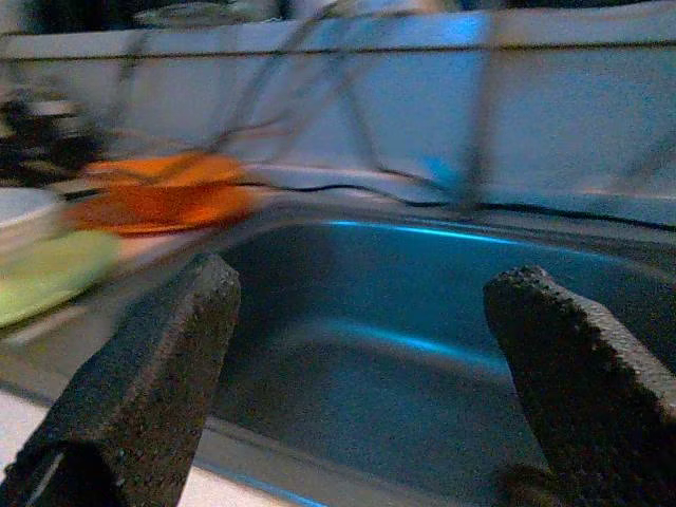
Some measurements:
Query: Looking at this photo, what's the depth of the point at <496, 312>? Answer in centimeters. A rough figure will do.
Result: 10 cm
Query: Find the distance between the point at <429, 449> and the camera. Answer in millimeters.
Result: 408 mm
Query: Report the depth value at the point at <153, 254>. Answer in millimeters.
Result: 427 mm
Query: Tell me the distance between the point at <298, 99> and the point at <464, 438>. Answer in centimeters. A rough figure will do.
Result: 46 cm
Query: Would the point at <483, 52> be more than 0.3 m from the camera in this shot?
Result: Yes
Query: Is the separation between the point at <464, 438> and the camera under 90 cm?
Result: Yes
